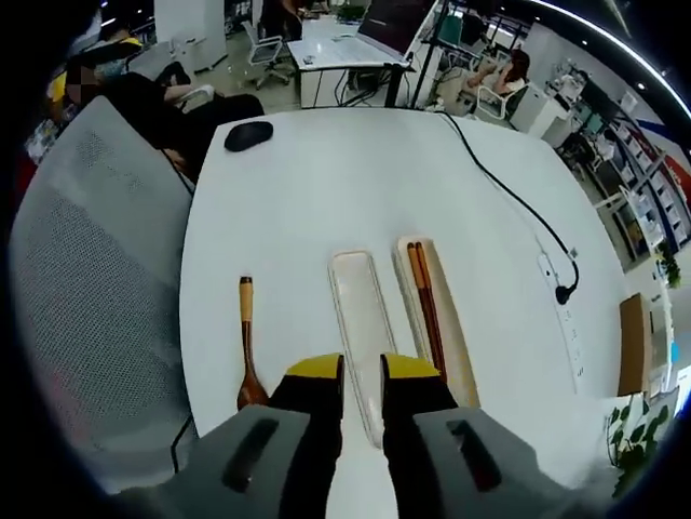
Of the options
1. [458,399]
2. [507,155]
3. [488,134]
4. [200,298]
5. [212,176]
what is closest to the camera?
[458,399]

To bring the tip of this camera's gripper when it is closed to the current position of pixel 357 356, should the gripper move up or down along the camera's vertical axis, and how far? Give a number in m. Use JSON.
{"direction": "down", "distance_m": 0.057}

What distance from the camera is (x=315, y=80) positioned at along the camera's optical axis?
1.524 m

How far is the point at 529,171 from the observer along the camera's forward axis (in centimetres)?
47.0

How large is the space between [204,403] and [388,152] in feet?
1.571

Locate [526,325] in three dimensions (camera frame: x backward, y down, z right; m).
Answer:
(-0.265, 0.112, 0.257)

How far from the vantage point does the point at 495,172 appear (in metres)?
0.425

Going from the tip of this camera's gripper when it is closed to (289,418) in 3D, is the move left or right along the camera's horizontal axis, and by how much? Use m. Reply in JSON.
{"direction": "left", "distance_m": 0.033}

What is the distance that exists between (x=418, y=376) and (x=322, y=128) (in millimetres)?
457

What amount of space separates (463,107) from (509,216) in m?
2.091

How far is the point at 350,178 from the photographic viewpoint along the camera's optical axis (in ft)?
1.144

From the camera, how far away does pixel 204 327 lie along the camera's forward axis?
21.8 cm

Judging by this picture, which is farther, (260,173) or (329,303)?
(260,173)

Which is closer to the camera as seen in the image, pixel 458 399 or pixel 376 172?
pixel 458 399

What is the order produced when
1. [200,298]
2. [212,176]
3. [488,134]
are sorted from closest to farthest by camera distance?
[200,298], [212,176], [488,134]

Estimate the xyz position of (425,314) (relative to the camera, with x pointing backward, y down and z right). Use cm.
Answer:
(-25.1, 7.2, 7.9)

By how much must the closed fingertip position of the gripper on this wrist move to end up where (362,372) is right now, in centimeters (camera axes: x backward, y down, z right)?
(-9.4, 7.4, -0.6)

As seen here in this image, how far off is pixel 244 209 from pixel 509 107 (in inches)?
150.22

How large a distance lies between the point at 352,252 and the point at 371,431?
8.53 inches

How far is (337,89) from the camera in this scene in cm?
167.8

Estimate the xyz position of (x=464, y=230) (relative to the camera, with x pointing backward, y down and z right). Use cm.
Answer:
(-32.9, -3.4, 16.7)

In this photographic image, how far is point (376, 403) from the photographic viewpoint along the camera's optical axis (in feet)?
0.675

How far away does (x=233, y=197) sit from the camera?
309 mm

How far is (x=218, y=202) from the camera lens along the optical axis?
301mm

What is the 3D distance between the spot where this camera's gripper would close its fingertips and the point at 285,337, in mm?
141
